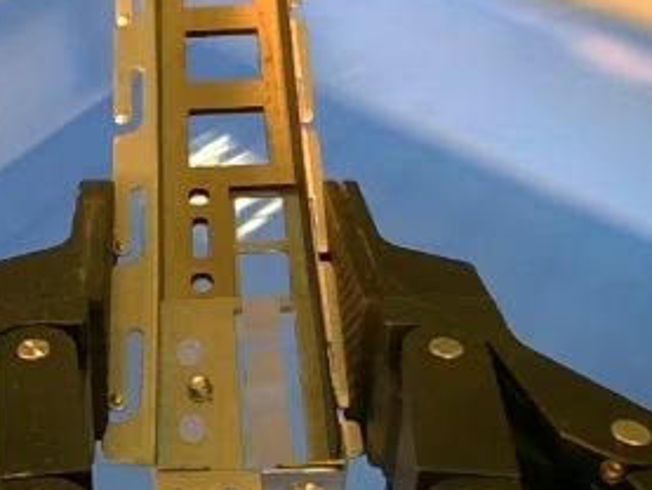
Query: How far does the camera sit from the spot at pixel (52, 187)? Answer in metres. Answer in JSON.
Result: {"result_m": 0.409}
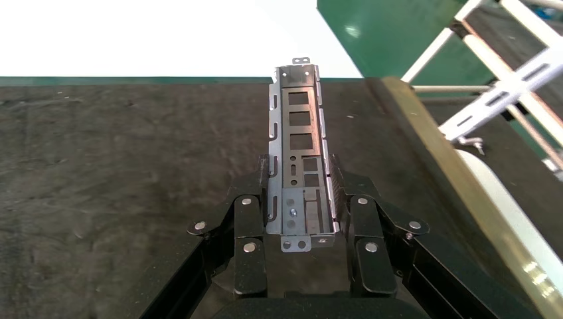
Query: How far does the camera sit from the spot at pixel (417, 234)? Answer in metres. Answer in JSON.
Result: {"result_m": 0.103}
